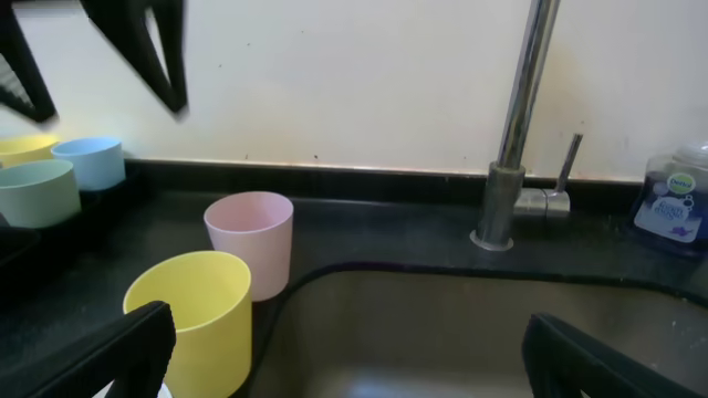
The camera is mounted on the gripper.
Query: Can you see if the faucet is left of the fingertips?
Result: no
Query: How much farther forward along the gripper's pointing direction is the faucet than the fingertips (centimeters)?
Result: 27.7cm
